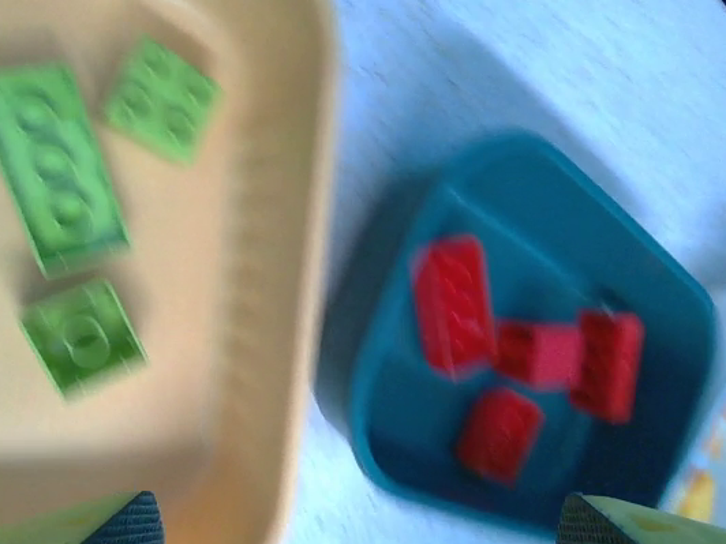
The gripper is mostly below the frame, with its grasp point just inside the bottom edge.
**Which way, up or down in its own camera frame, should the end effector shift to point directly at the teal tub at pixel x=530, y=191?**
Up.

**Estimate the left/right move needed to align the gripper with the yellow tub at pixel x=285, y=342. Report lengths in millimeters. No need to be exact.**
26 millimetres left.

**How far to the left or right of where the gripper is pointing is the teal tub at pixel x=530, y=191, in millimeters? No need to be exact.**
84 millimetres right.

